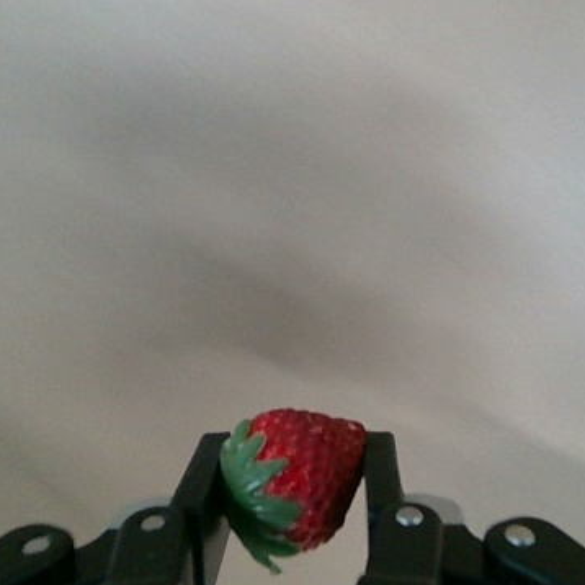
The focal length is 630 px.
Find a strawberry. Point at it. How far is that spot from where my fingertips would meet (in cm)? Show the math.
Where the fingertips would meet: pixel (297, 468), depth ≈ 16.4 cm
Strawberry: pixel (293, 463), depth ≈ 13.3 cm
Ahead = object depth - fingertip depth = 13.3 - 16.4 = -3.1 cm
Right of the fingertips ≈ 0.1 cm
Down from the fingertips ≈ -1.2 cm
Total distance = √(ahead² + right² + down²) = √((-3.1)² + 0.1² + (-1.2)²) = 3.3 cm
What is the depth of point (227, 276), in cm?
23.3
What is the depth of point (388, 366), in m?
0.23
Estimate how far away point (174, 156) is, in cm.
23.1
